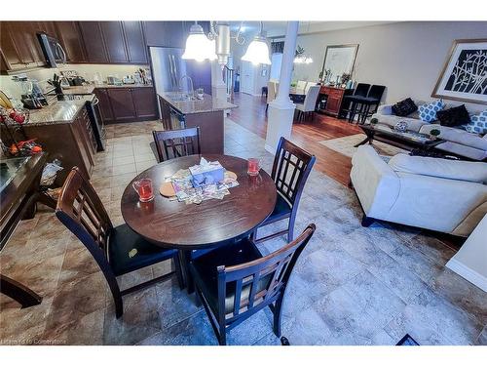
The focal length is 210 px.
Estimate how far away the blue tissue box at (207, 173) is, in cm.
137.9
